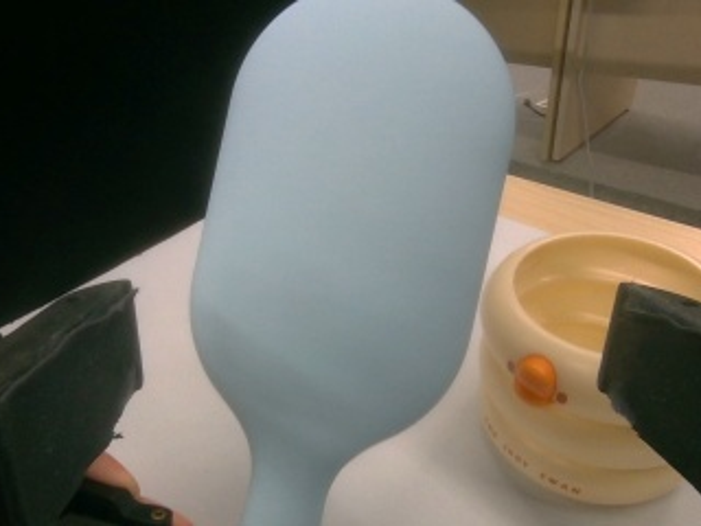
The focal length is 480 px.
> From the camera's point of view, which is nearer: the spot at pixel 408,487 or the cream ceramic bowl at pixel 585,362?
The closer one is the cream ceramic bowl at pixel 585,362.
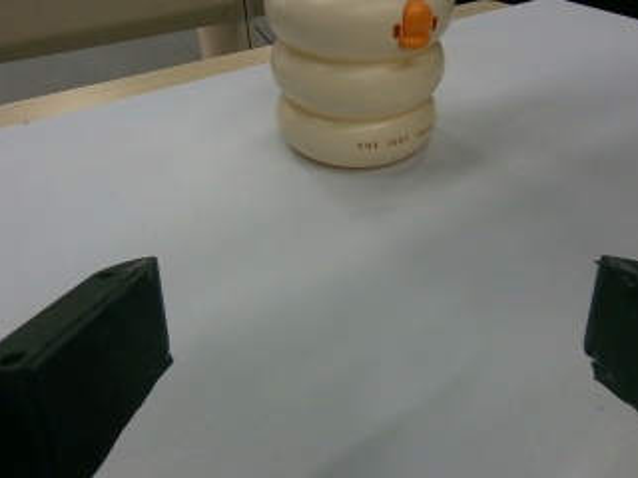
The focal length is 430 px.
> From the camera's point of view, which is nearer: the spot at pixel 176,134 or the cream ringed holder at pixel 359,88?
The closer one is the cream ringed holder at pixel 359,88.
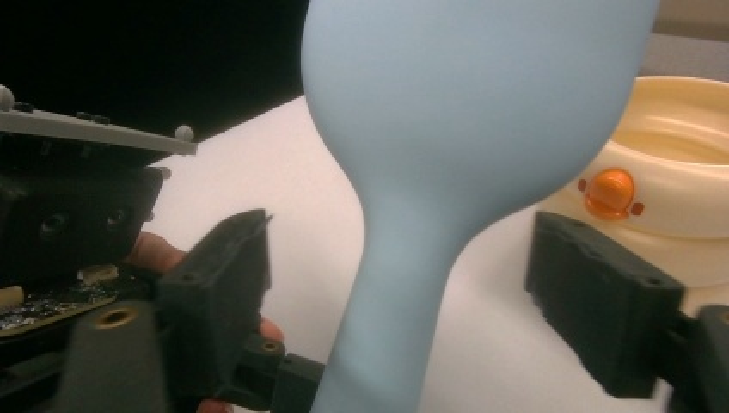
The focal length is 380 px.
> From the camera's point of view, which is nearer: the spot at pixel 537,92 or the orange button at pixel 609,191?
The closer one is the spot at pixel 537,92.
